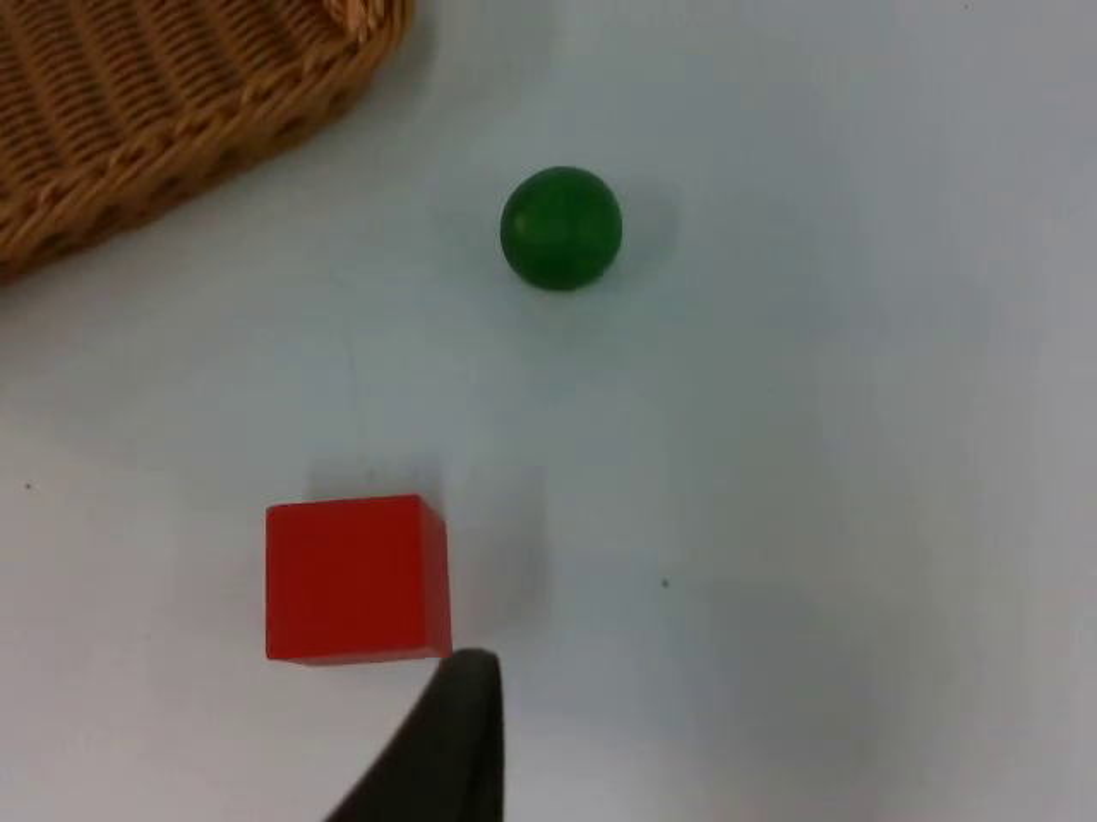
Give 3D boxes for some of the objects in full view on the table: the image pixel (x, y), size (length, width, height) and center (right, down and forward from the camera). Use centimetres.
- red cube: [352, 581], [5.2, 4.8, 5.0], [-5.9, 5.8, 34.0] cm
- green ball: [561, 228], [4.0, 3.8, 3.9], [0.5, -6.0, 37.7] cm

